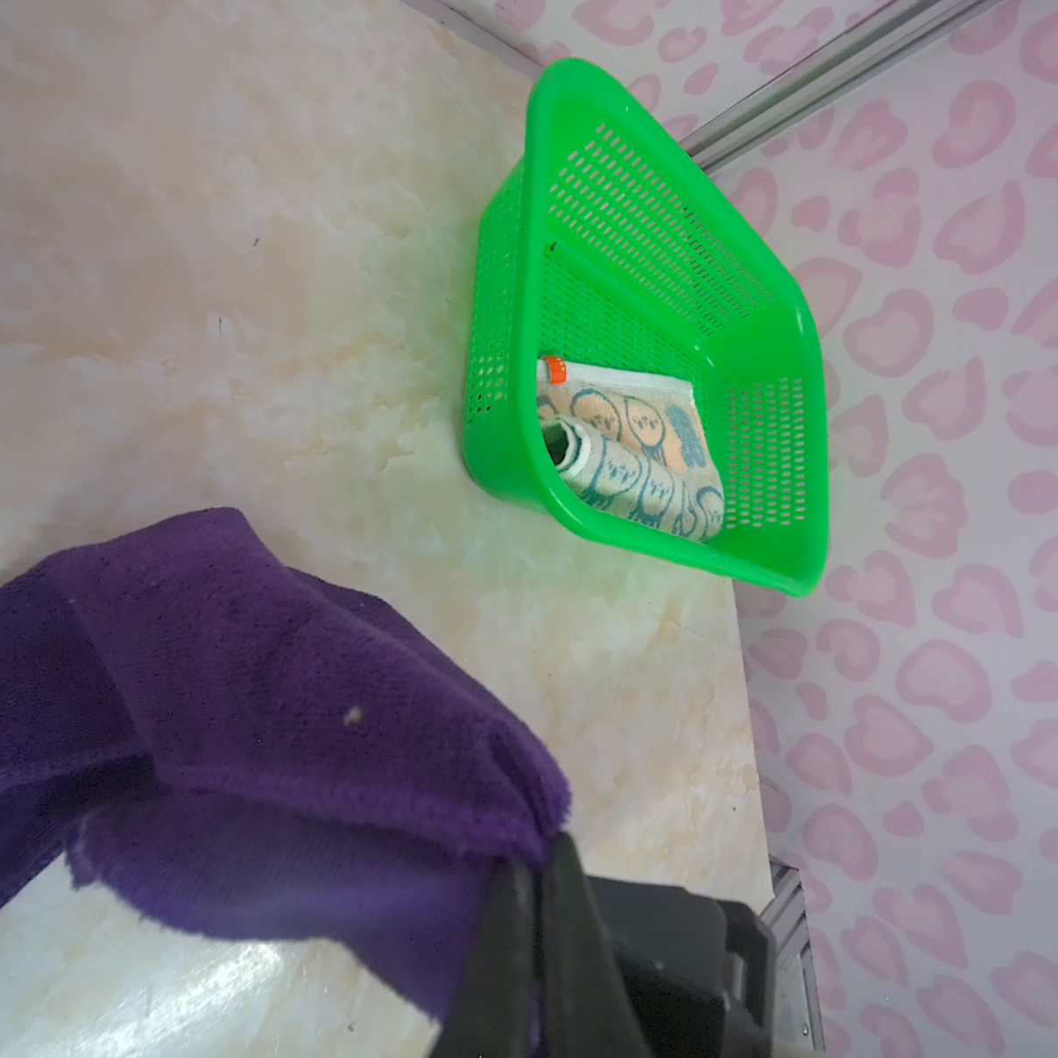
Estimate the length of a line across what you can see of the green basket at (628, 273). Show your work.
True span ≈ 26.6 cm
Edge pixels: (639, 551), (676, 142)
Span in pixels = sqrt((676 - 639)^2 + (551 - 142)^2) = 411 px
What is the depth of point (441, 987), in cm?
10.6
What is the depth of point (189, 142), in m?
0.280
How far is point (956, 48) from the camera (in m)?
0.487
